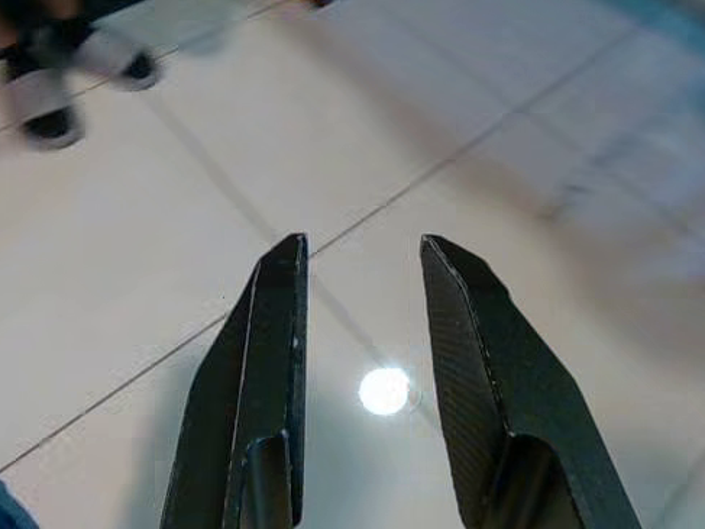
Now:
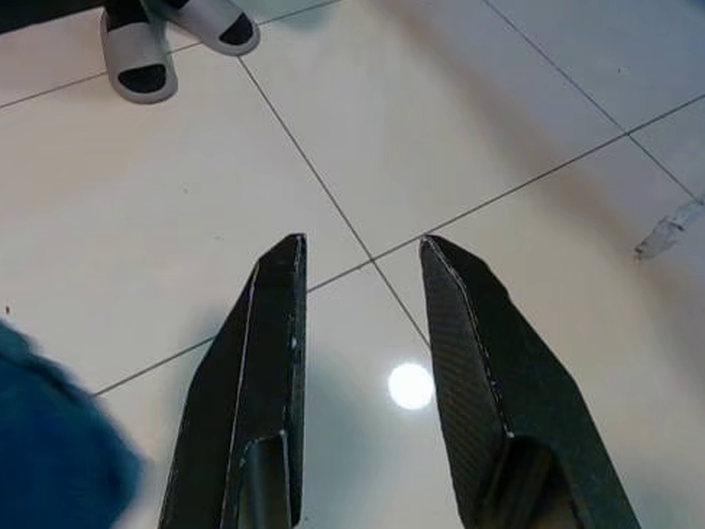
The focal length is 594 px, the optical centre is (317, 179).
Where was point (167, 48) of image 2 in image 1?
[69, 92]
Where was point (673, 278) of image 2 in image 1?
[580, 237]
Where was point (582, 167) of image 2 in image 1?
[485, 147]
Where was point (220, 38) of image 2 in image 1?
[123, 74]
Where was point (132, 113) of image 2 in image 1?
[43, 162]
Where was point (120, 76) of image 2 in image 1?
[25, 125]
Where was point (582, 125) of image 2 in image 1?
[480, 108]
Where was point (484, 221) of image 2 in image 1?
[401, 212]
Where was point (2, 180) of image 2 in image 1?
out of view
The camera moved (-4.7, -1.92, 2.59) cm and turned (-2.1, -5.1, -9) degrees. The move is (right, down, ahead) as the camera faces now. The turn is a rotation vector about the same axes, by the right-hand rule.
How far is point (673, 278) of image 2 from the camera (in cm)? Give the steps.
Same point in image 1: (580, 237)
Lens distortion: small
Without the rotation = (580, 237) rotated by (2.1, 5.1, 9) degrees = (633, 263)
Disparity in x = 633 - 673 = -40 px
Pixels from centre = 633 - 317 = 316 px
Depth = (focal length * move right - pixels from centre * move ahead) / disparity = (594 * (-4.7) - 316 * 2.59) / (-40) = (-2791.8 - 818.44) / (-40) = -3610.24 / (-40) = 90.3 cm
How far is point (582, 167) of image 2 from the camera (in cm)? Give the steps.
Same point in image 1: (485, 147)
Lens distortion: small
Without the rotation = (485, 147) rotated by (2.1, 5.1, 9) degrees = (549, 156)
Disparity in x = 549 - 582 = -33 px
Pixels from centre = 549 - 317 = 232 px
Depth = (focal length * move right - pixels from centre * move ahead) / disparity = (594 * (-4.7) - 232 * 2.59) / (-33) = (-2791.8 - 600.88) / (-33) = -3392.68 / (-33) = 102.8 cm
